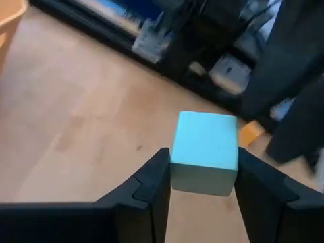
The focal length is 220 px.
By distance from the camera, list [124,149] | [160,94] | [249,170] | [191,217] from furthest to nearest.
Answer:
[160,94], [124,149], [191,217], [249,170]

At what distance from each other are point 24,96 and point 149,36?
281 mm

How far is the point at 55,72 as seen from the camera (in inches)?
10.80

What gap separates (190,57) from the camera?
38.8 cm

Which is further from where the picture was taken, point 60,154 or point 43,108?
point 43,108

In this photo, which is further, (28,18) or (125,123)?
(28,18)

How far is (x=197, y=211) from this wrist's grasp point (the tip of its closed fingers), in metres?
0.148

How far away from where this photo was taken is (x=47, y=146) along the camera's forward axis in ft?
0.661

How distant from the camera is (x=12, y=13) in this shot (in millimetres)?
193

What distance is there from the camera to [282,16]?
0.100 meters

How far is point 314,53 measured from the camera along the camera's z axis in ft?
0.276

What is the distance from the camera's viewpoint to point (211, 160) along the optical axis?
0.090 m

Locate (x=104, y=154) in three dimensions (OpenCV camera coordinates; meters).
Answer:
(-0.058, 0.034, 0.226)

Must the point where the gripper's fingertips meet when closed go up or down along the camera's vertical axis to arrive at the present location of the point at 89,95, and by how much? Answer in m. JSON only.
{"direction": "up", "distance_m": 0.053}

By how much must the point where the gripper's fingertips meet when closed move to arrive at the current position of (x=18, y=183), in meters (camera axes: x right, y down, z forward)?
(-0.125, 0.026, 0.061)

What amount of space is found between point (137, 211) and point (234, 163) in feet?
0.165

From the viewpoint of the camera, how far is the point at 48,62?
280mm

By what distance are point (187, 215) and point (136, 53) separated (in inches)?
10.89

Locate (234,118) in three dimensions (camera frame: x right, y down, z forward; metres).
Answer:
(0.035, -0.001, 0.103)

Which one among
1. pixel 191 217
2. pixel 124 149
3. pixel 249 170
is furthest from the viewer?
pixel 124 149

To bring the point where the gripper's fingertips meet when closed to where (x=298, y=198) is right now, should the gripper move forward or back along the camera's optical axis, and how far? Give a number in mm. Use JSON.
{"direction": "back", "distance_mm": 51}

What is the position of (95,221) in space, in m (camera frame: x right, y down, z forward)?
(-0.011, 0.016, 0.036)

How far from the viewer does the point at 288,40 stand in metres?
0.094

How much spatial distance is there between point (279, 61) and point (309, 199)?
6.4 centimetres

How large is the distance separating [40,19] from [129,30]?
0.152 metres

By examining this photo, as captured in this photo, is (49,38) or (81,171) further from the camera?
(49,38)

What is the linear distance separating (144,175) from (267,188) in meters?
0.040
